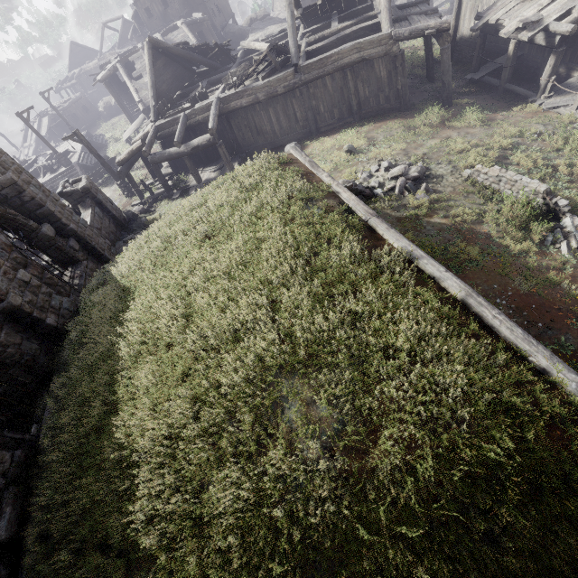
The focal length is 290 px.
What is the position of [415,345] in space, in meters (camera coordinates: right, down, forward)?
(1.39, 0.62, 3.17)

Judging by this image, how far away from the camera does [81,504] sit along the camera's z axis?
3811mm

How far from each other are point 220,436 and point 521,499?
9.69ft

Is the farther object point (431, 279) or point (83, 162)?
point (83, 162)

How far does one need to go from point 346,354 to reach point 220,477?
1.95m

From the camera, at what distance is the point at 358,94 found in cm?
1514

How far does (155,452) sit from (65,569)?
1.80m

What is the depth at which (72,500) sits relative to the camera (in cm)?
376

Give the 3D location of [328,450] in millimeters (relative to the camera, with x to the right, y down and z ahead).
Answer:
(406, 1665, 2984)

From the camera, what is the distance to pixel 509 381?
286 centimetres

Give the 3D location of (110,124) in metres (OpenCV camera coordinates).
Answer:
(-24.05, -22.22, 38.97)

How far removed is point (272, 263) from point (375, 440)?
2.72 m

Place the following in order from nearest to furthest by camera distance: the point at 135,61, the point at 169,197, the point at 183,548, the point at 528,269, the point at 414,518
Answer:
the point at 414,518, the point at 183,548, the point at 528,269, the point at 169,197, the point at 135,61

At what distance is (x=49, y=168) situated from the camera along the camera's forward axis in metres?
27.1

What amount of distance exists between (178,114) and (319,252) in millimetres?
17335

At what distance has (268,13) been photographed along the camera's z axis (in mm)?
42719

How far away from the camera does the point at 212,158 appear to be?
61.4 feet

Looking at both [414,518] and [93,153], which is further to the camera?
[93,153]

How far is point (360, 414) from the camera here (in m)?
3.11

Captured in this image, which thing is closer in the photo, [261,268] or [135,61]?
[261,268]

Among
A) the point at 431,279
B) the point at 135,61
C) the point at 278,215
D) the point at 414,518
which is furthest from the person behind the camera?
the point at 135,61

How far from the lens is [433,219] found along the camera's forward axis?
909 centimetres

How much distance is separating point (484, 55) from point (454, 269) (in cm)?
1875
